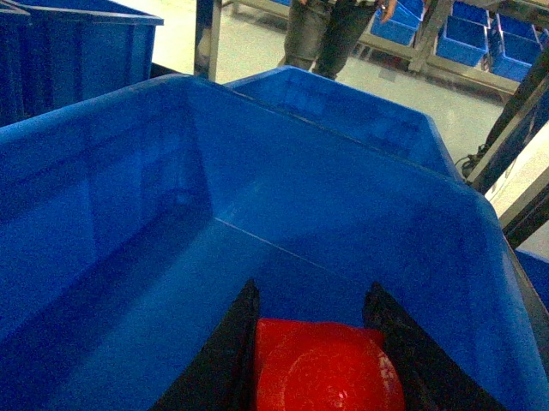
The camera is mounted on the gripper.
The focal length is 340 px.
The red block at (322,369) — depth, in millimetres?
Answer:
65
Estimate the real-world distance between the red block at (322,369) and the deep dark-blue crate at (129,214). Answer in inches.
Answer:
13.1
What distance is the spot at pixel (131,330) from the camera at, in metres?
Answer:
0.301
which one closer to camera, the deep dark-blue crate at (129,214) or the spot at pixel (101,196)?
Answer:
spot at pixel (101,196)
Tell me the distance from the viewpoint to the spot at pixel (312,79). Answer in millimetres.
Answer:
748
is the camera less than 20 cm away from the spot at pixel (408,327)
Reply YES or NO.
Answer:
YES
